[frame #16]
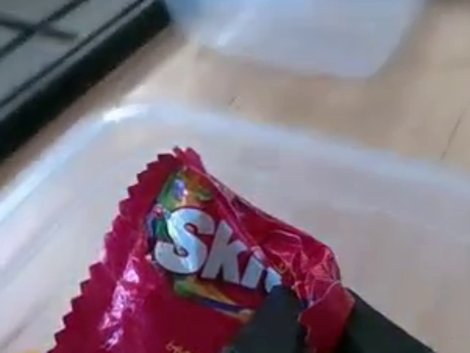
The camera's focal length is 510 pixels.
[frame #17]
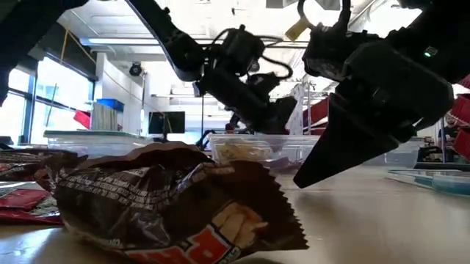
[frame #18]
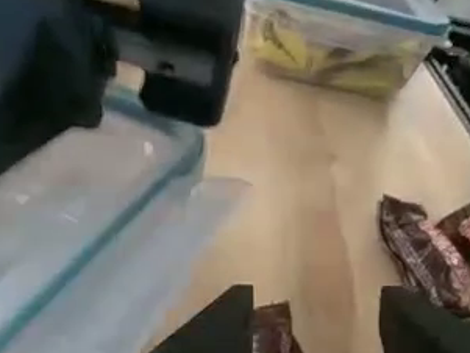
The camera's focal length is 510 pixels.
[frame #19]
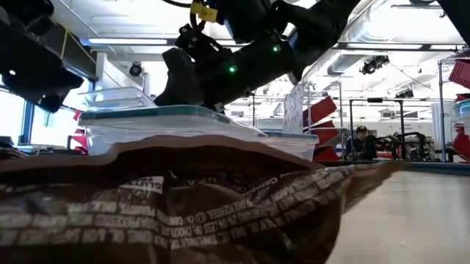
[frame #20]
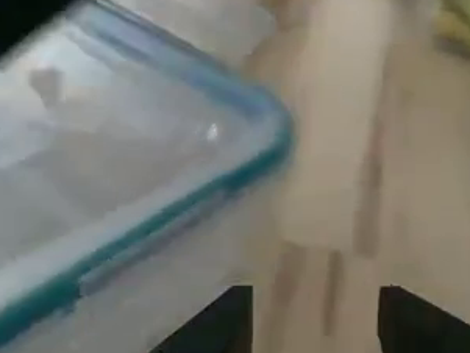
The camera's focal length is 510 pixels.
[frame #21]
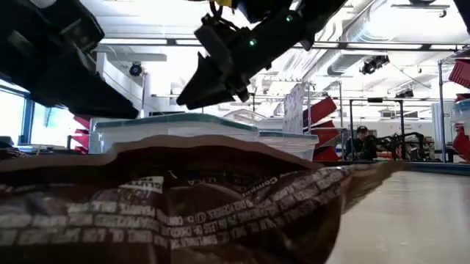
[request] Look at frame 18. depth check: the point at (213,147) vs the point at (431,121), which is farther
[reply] the point at (431,121)
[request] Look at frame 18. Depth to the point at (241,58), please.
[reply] roughly 47.8cm
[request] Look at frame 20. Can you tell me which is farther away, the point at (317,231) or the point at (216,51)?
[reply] the point at (216,51)
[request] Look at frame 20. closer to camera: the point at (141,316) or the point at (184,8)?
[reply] the point at (141,316)
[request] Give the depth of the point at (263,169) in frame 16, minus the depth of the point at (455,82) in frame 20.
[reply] -10.7cm
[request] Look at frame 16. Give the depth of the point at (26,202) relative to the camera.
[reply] roughly 25.6cm
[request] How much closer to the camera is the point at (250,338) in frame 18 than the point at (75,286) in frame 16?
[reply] 12.3cm
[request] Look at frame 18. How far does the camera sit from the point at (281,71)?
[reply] roughly 46.0cm
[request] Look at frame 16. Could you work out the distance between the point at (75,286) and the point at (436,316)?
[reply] roughly 14.5cm
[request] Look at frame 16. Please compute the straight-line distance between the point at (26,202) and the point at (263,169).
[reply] roughly 11.8cm
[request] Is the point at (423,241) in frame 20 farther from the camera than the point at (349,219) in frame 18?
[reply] nope
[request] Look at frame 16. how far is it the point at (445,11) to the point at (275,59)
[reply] roughly 11.9cm
